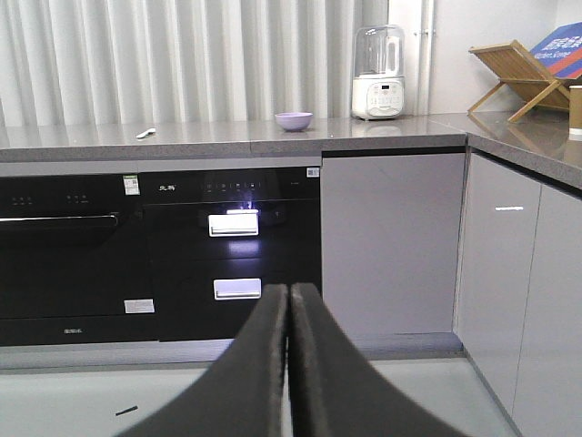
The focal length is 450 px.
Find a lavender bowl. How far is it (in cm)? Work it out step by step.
Pixel: (295, 119)
Edge pixels: (276, 121), (310, 121)
Apparent size = 310 - 276 = 34 px
Real size ~ 11.7 cm
Distance from the camera = focal length * real size / apparent size = 450 * 11.7 / 34 = 154.9 cm
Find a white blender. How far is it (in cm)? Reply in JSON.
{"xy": [377, 73], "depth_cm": 185.5}
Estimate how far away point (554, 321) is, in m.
0.998
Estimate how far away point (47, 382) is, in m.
1.619
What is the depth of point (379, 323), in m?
1.635
